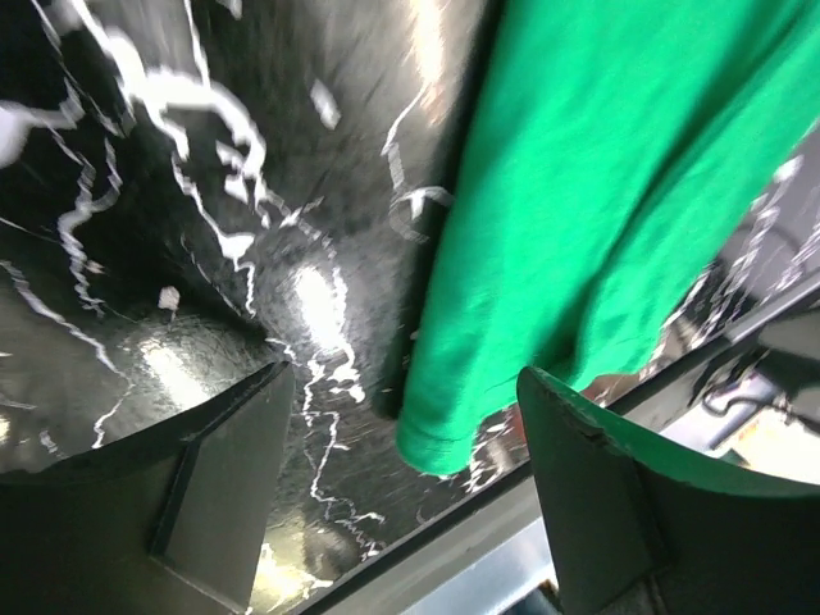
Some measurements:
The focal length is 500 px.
Before grasping the green cloth located at (633, 122), does the gripper need to go left? no
how far ahead of the gripper tips is the green cloth located at (633, 122) along its axis
Use a full sentence. Ignoring sideways offset, the green cloth located at (633, 122) is ahead of the fingertips along the approach axis by 2.8 inches.
